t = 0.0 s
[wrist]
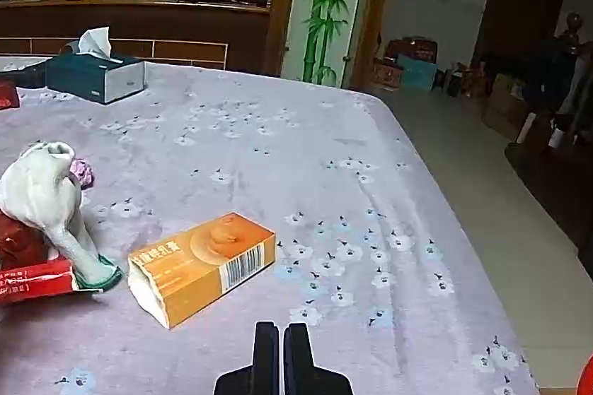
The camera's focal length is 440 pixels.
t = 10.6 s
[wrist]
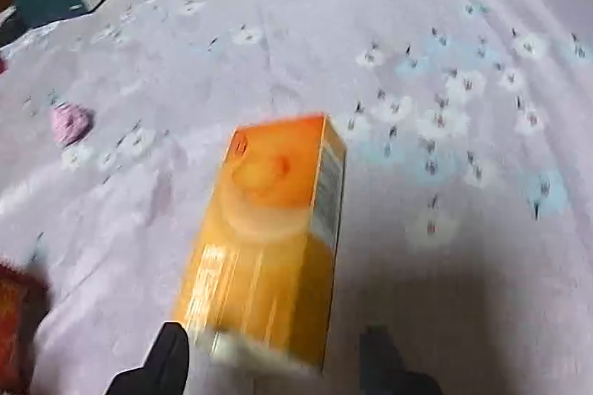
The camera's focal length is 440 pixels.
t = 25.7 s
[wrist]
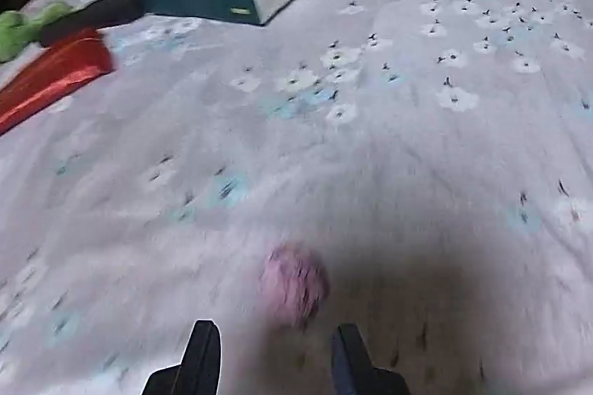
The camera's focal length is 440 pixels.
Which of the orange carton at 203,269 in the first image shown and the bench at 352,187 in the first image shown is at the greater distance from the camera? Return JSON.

{"result": "bench"}

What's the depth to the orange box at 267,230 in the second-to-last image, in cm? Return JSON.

{"result_cm": 16.1}

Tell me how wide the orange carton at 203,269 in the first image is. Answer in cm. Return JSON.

{"result_cm": 5.6}

